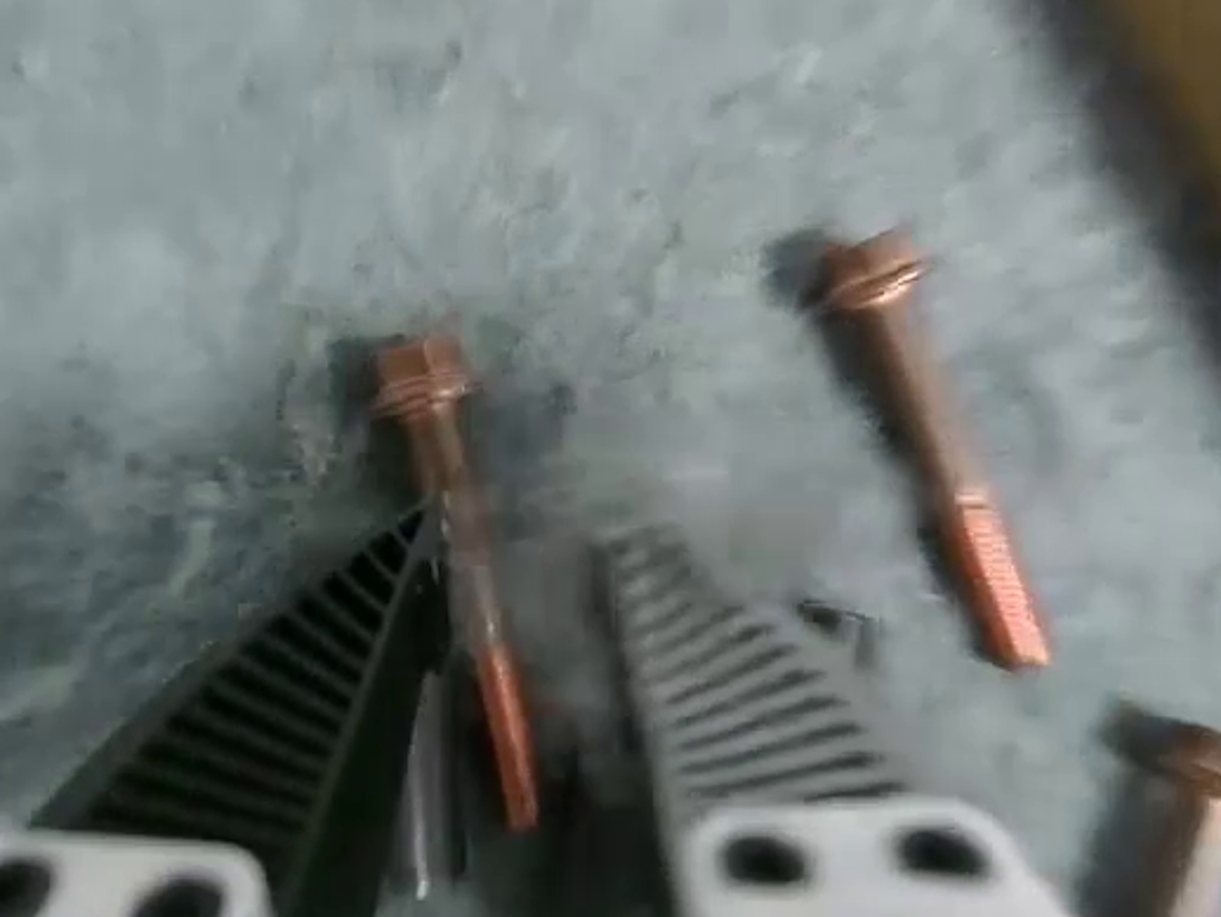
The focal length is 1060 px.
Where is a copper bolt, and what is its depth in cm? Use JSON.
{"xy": [870, 276], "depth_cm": 16.9}
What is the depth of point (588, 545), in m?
0.166
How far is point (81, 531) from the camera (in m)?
0.157
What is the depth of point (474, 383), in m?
0.170
